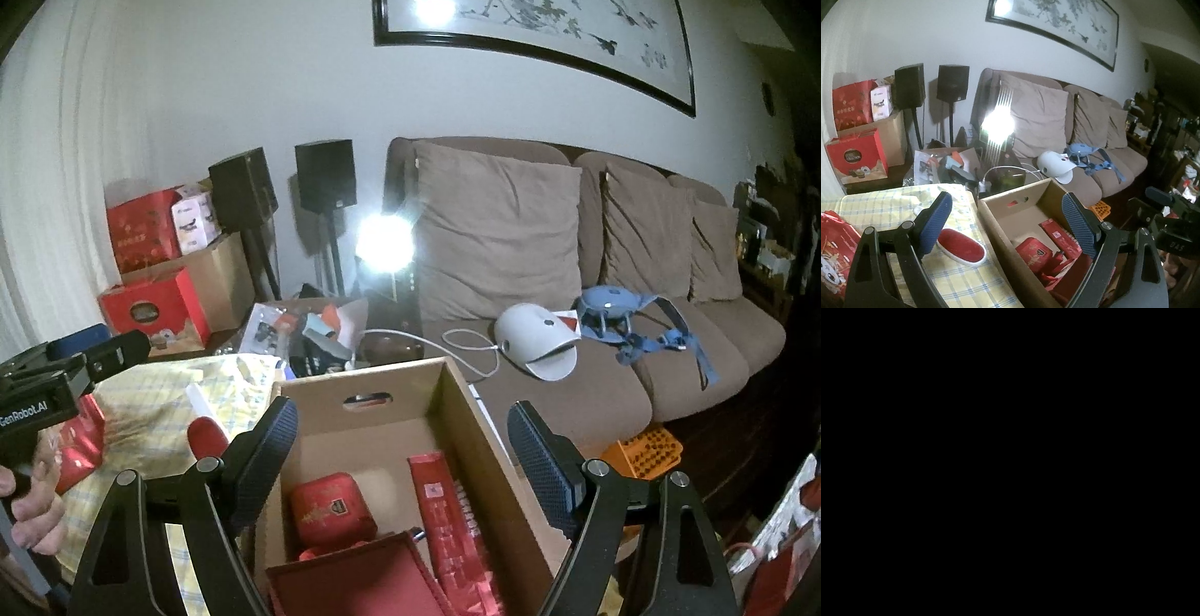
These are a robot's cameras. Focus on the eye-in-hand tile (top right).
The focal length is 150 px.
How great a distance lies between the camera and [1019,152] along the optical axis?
2.916 feet

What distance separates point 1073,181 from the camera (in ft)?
2.63

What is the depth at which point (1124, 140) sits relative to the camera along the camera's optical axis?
1.46 metres

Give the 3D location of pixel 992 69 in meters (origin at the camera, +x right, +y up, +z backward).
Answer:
(-0.119, 0.586, -0.939)

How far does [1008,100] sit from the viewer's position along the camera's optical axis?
85.9cm

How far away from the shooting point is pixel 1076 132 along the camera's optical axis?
1.17m

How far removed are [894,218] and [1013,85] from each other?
34.74 inches

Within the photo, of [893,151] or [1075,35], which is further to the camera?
[1075,35]

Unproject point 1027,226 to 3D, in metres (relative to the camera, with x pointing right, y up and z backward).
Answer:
(0.051, -0.212, -0.409)

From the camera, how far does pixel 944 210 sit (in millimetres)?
94

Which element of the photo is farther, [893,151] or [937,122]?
[937,122]

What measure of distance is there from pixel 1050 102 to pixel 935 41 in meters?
0.90

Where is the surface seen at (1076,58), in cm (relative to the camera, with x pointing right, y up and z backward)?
(65.6, 92.9, -116.4)

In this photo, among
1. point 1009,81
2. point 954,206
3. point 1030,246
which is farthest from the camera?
point 1009,81

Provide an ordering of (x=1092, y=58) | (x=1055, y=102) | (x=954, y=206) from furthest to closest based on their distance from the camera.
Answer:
(x=1092, y=58) → (x=1055, y=102) → (x=954, y=206)

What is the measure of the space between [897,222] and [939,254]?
0.437 ft

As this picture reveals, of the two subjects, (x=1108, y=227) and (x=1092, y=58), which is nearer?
(x=1108, y=227)

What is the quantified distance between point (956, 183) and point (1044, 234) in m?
0.45

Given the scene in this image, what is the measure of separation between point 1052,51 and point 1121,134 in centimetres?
120.1

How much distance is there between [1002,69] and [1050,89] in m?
0.38

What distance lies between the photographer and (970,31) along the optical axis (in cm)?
75.3

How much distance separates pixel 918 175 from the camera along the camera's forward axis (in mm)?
579

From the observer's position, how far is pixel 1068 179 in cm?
79.4
